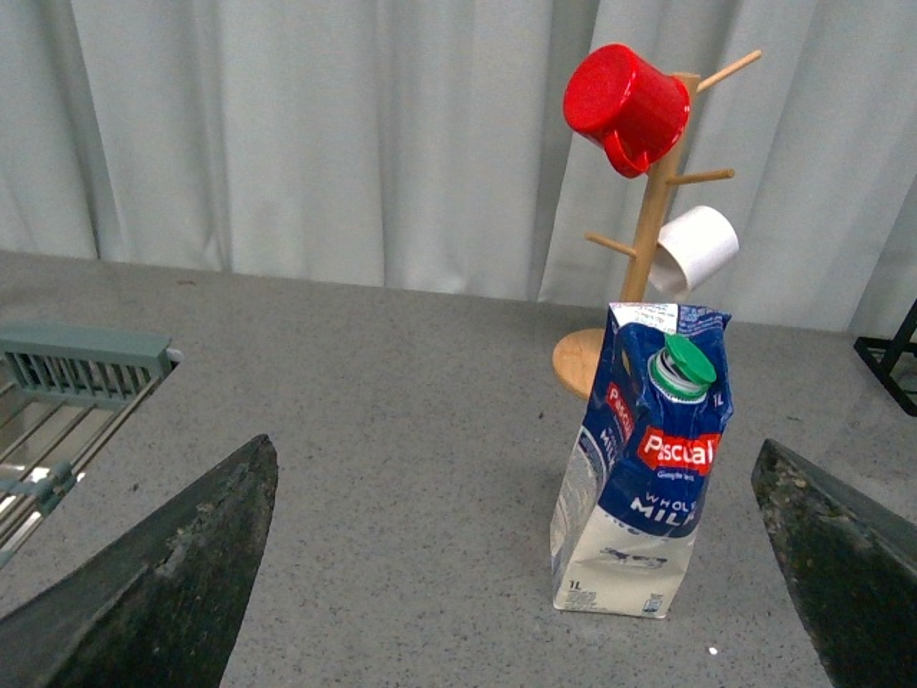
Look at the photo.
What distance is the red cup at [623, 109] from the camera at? approximately 15.6 inches
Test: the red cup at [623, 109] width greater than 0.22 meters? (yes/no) no
